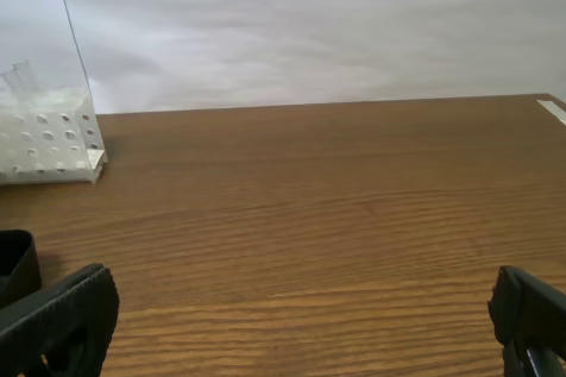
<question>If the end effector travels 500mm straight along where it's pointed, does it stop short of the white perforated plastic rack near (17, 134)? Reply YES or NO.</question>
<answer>NO</answer>
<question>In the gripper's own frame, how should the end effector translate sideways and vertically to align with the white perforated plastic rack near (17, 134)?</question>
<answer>left by 308mm / down by 89mm</answer>
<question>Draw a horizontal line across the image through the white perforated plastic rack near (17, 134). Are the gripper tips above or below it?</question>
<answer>below</answer>
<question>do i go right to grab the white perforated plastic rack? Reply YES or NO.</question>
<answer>NO</answer>
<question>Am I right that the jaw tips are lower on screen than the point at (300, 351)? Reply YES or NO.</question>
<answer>NO</answer>
